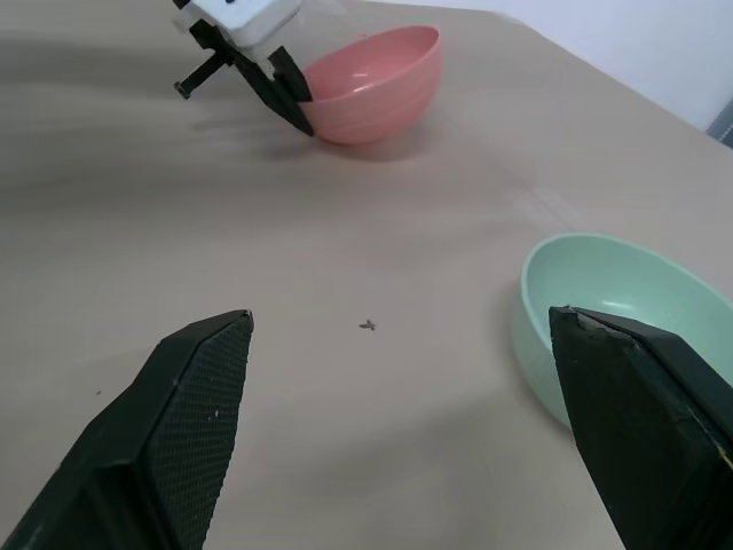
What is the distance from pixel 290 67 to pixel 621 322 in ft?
0.961

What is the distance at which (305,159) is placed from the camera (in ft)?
1.134

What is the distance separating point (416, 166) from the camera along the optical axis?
375mm

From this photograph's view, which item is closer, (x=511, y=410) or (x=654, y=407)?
(x=654, y=407)

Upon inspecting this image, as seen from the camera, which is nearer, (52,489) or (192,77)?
(52,489)

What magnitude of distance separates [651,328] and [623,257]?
21.2 cm

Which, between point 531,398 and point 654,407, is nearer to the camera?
point 654,407

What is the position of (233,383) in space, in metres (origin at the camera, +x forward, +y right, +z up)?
(0.088, -0.025, -0.021)

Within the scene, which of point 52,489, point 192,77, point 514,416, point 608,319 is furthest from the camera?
point 192,77

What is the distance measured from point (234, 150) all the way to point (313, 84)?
8.8 centimetres

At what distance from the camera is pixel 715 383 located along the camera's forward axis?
6.3 cm

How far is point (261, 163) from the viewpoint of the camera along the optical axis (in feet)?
1.085

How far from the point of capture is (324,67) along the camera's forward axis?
37.2 cm

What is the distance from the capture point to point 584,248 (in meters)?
0.258

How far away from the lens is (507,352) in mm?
249

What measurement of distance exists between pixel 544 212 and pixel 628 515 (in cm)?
33.1

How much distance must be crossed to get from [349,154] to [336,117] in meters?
0.044

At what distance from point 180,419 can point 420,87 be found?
1.010 ft

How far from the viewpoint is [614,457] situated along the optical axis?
0.074m

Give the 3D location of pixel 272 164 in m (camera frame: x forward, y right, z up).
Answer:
(0.332, -0.065, 0.081)

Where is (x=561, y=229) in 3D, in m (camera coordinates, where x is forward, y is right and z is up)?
(0.355, 0.158, 0.035)

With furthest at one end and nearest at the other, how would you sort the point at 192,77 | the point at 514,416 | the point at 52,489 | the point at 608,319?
the point at 192,77 → the point at 514,416 → the point at 608,319 → the point at 52,489

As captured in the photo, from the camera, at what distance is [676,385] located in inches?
2.50
